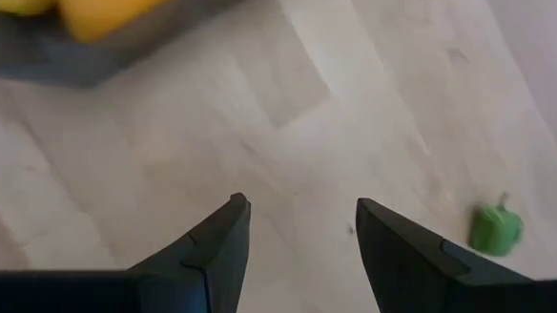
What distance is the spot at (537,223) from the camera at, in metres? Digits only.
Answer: 0.239
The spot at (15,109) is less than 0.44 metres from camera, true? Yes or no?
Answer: Yes.
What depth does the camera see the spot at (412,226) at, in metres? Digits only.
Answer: 0.083
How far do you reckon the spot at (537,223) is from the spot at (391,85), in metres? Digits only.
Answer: 0.160
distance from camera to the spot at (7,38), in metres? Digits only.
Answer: 0.183
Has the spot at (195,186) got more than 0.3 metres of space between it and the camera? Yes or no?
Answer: No.
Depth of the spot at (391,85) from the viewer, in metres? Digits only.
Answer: 0.225
